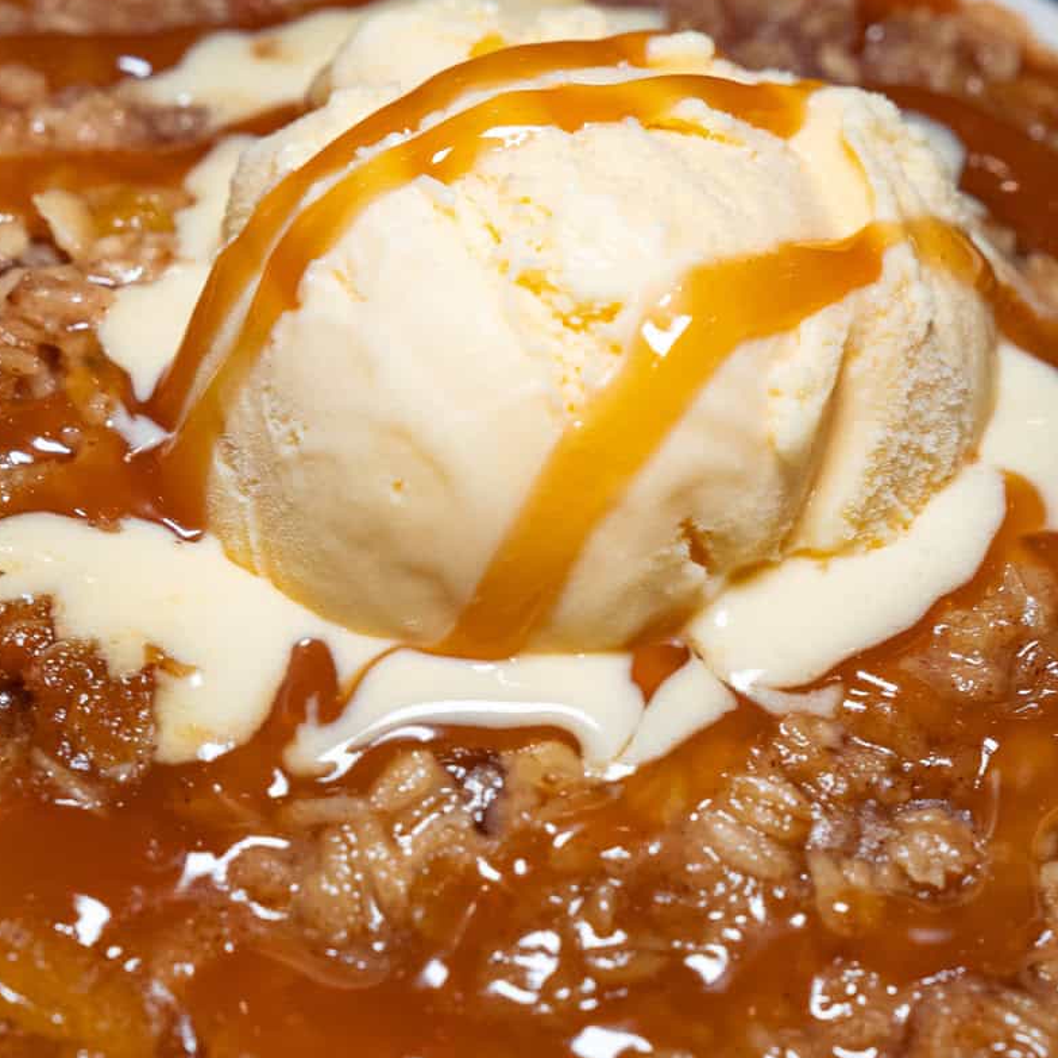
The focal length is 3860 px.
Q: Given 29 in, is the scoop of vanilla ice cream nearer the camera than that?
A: yep
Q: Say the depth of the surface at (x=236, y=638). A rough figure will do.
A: 12 in
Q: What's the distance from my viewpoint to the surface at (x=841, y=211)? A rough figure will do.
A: 13 in
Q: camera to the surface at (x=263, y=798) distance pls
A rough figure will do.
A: 12 in
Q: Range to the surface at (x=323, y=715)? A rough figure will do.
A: 12 in
